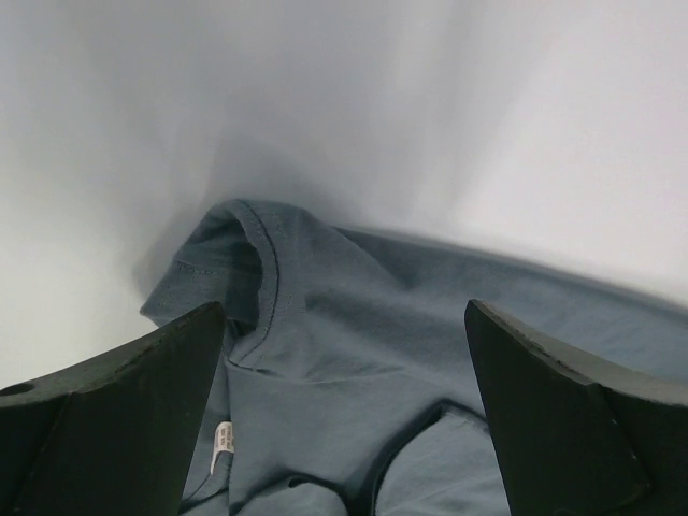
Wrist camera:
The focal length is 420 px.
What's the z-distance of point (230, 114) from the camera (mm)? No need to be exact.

I'd estimate 163 millimeters.

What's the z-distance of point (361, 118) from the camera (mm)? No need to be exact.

I'd estimate 168 millimeters.

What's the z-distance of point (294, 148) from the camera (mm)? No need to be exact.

I'd estimate 171 millimeters.

